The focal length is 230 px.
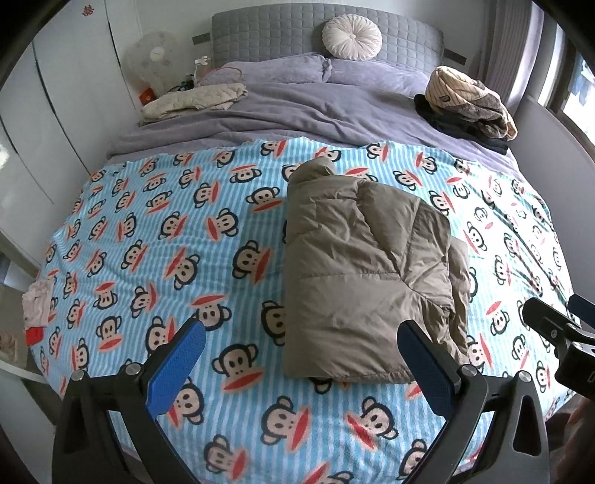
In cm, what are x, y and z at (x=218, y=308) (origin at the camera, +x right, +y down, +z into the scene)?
(-13.7, 8.9, 36.5)

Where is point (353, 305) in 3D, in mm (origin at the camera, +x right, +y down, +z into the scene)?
(62, 58, 260)

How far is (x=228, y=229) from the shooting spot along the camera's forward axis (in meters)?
0.447

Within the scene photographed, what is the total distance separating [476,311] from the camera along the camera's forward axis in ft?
1.139

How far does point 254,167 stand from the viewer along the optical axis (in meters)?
0.543

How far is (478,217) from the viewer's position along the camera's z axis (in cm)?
46.7

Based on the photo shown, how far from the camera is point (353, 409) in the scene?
0.275m

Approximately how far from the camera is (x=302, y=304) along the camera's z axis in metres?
0.282

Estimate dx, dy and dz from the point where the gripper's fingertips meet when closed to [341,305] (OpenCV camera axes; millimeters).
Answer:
(49, 24, 131)

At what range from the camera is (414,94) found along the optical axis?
955 millimetres

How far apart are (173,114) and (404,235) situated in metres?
0.920

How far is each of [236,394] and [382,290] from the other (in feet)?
0.841

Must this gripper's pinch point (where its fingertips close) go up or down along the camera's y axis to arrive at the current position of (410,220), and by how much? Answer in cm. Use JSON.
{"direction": "up", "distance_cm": 8.3}

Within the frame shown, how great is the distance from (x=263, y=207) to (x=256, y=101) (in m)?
0.581

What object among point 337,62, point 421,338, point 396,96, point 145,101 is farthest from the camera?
point 145,101

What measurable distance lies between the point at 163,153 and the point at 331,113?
1.923ft

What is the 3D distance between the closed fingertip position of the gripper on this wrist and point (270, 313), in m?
0.244

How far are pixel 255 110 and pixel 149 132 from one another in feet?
1.407

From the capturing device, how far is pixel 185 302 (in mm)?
374

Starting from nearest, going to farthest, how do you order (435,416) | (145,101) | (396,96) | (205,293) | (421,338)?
(421,338) < (435,416) < (205,293) < (396,96) < (145,101)

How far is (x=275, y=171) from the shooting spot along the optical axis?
53.6 cm

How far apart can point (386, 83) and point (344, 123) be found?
2.386 feet

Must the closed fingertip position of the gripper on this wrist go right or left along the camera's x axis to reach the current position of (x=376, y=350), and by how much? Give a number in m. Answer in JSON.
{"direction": "right", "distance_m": 0.086}

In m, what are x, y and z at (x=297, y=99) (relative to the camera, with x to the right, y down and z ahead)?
(-0.010, -0.603, 0.747)

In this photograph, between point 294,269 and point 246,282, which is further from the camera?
point 246,282

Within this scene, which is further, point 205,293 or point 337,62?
point 337,62
